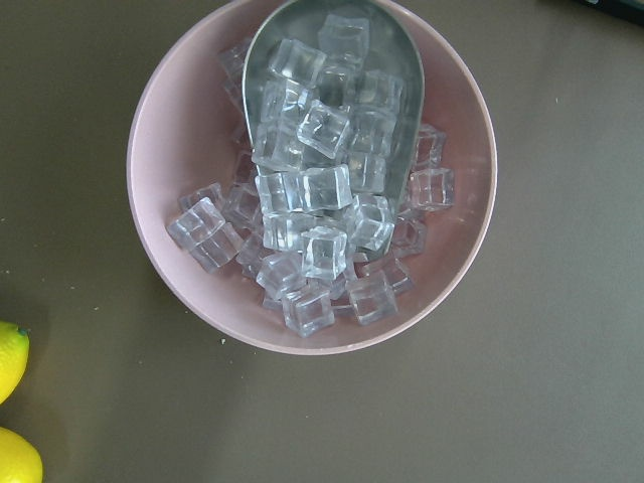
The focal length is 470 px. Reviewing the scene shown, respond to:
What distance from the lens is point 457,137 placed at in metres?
0.279

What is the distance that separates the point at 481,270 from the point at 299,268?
15.4 centimetres

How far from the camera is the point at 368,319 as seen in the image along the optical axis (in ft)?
0.889

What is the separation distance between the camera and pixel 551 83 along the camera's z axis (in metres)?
0.344

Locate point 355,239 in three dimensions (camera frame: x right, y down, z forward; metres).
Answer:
(0.018, 0.000, 0.261)

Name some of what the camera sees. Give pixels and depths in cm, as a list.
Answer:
- pink ice bowl (312, 181): 25.7 cm

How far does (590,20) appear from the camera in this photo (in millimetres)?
344

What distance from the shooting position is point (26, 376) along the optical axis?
352 millimetres

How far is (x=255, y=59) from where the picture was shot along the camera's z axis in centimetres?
25.3

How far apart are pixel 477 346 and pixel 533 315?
0.048 m

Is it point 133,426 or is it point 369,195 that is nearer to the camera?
point 369,195

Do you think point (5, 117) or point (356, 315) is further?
point (5, 117)

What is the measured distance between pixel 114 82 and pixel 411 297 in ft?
0.888

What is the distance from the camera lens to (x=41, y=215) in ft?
1.155

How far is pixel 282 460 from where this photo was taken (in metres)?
0.349

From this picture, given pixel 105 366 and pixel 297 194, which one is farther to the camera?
pixel 105 366

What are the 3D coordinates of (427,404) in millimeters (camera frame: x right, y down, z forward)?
(77, 122, 347)

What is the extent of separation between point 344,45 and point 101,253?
0.234m
